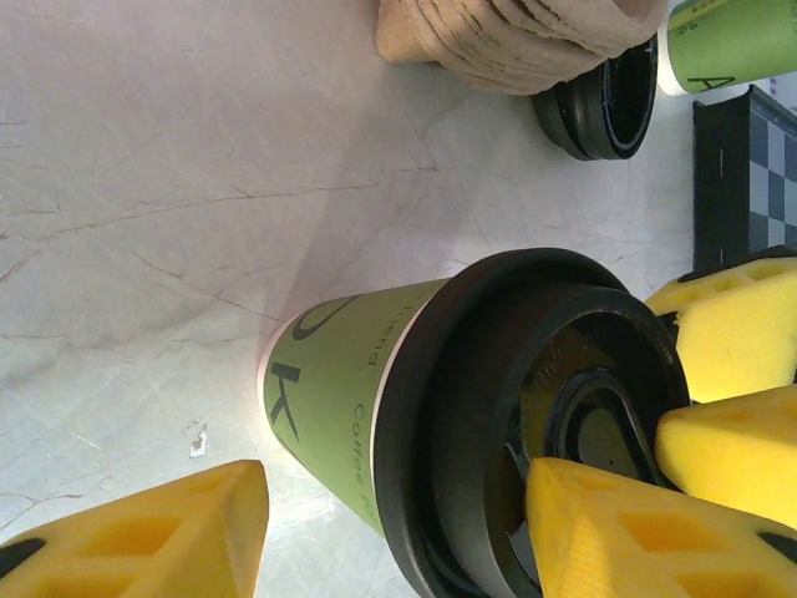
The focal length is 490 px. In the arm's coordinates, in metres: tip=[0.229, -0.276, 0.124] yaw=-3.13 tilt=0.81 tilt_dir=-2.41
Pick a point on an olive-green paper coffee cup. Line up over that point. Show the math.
Olive-green paper coffee cup: at (715, 42)
Spot straight below the gripper: (395, 485)
Gap right in the picture ≈ 0.316 m
Gap up in the picture ≈ 0.220 m
Picture right, in the arm's axes = (cos(yaw), sin(yaw)) = (cos(-3.13), sin(-3.13)) = (-1.000, -0.012)
Picture up, in the arm's axes = (-sin(yaw), cos(yaw)) = (0.012, -1.000)
Move = gap right × picture right + gap up × picture up = 0.316 × (-1.000, -0.012) + 0.220 × (0.012, -1.000) = (-0.313, -0.224) m
New position = tip + move = (0.229, -0.276) + (-0.313, -0.224) = (-0.084, -0.500) m
Length of the move = √((-0.313)² + (-0.224)²) = 0.385 m
Lined up to begin with (within 0.02 m)? 0.385 ≥ 0.02, so no
